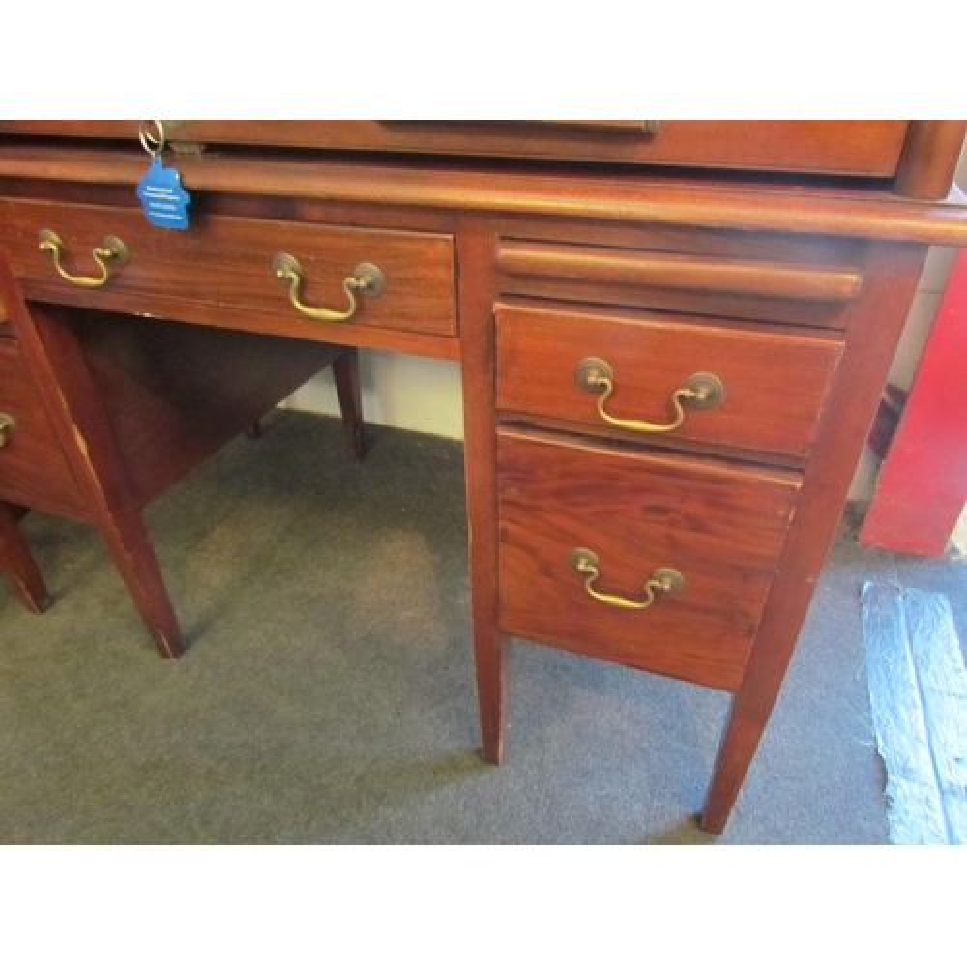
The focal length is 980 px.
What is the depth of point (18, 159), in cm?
102.7
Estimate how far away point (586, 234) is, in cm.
86.3
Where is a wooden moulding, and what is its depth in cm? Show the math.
Pixel: (675, 271)
Edge pixels: (498, 256), (857, 287)
Size in the image = sqrt((857 - 498)**2 + (287 - 256)**2) = 360 px
Real size ~ 31.0 cm
Depth = focal length * real size / size in the image = 980 * 31.0 / 360 = 84.4 cm
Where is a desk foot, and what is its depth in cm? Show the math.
Pixel: (144, 579)
Edge pixels: (117, 513), (176, 656)
Size in the image = sqrt((176 - 117)**2 + (656 - 513)**2) = 155 px
Real size ~ 22.3 cm
Depth = focal length * real size / size in the image = 980 * 22.3 / 155 = 141.0 cm
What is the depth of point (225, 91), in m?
0.91
